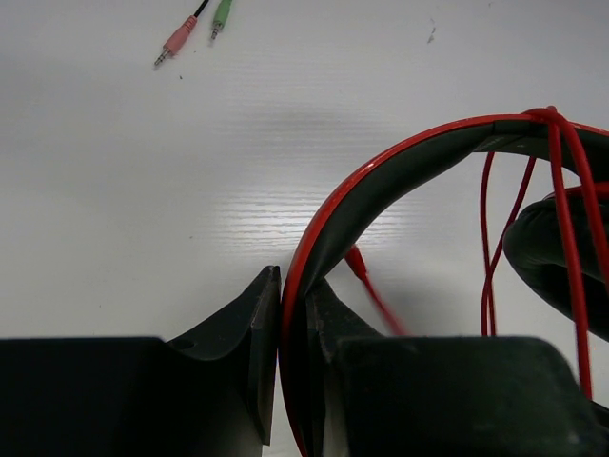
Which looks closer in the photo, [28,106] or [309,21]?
[28,106]

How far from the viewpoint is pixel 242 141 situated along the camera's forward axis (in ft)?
0.844

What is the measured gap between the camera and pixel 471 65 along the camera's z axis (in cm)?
32.2

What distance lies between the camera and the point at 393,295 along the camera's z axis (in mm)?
261

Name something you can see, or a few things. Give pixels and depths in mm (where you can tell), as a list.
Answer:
- thin red cable (561,219)
- red-and-black headband (400,167): 123 mm

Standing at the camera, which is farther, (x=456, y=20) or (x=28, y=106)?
(x=456, y=20)

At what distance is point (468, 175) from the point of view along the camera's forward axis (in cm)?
29.7

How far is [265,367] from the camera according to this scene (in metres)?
0.098

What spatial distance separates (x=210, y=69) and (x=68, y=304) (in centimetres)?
17.9

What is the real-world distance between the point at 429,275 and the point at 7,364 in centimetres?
26.6

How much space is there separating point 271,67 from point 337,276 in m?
0.161

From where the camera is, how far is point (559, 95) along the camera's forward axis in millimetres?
341

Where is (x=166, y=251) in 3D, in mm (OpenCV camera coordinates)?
(-88, 11, 231)

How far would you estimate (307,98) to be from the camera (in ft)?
0.907

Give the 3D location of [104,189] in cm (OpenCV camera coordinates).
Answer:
(-12.6, -2.7, 22.9)

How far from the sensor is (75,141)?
230mm

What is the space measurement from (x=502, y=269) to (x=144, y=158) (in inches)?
10.72

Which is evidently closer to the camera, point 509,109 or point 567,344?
point 567,344
